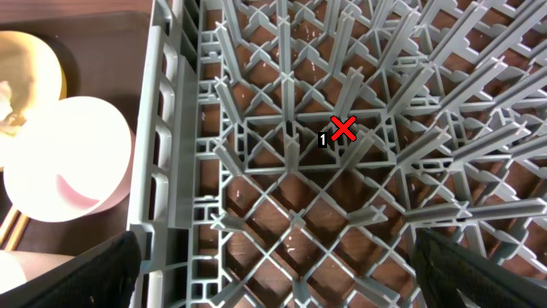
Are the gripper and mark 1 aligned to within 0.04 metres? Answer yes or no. No
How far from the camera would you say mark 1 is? 0.279 metres
